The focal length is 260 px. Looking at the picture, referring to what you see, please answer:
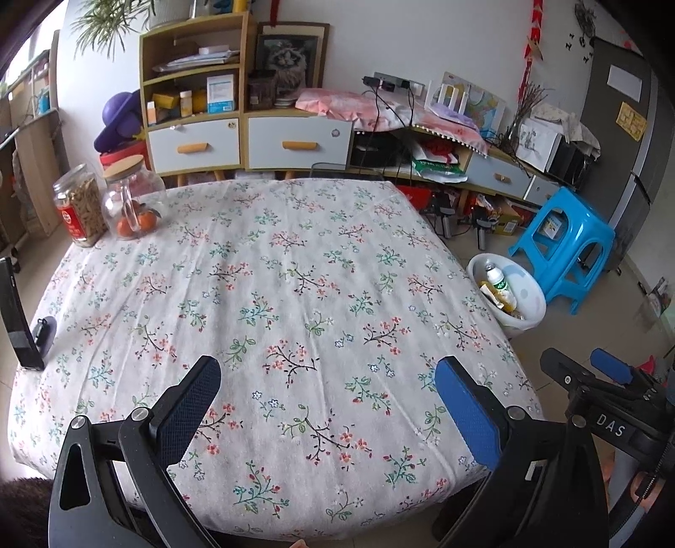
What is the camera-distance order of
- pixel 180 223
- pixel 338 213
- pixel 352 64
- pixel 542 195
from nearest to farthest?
pixel 180 223, pixel 338 213, pixel 352 64, pixel 542 195

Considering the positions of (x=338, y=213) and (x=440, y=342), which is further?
(x=338, y=213)

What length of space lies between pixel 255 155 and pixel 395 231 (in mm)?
625

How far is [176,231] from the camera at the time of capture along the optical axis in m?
0.354

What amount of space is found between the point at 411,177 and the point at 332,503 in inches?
40.85

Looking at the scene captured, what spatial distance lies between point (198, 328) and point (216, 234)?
169 millimetres

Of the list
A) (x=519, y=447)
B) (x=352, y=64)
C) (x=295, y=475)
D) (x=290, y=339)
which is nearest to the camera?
(x=519, y=447)

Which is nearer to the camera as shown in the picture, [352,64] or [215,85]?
[215,85]

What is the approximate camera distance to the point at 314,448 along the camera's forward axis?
0.185m

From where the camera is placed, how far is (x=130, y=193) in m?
0.278

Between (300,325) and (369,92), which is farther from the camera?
(369,92)

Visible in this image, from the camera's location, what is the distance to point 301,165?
0.838 m

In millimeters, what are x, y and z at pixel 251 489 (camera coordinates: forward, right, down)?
(150, -64, 165)

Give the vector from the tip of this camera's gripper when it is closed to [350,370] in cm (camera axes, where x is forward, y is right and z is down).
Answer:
(11.3, 2.0, 5.1)

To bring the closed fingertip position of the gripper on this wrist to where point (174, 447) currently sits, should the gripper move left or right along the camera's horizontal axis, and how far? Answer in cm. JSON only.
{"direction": "left", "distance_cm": 5.0}

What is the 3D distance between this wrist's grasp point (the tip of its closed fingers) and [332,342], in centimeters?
13.7

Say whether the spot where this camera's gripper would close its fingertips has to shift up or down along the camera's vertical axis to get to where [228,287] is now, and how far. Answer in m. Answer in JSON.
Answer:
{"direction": "up", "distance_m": 0.030}

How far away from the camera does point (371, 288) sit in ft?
1.066

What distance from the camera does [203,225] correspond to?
1.211 ft

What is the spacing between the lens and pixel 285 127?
0.726 m

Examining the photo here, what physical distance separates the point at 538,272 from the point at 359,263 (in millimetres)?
931

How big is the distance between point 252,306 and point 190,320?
0.074m

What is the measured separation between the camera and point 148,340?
8.84 inches

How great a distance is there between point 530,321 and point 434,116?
2.916 ft

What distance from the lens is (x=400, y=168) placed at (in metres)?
0.921

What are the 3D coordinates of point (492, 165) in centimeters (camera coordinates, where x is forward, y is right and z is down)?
(90.3, 72.6, -53.0)

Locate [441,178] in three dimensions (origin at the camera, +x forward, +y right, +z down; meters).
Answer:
(0.921, 0.451, -0.428)
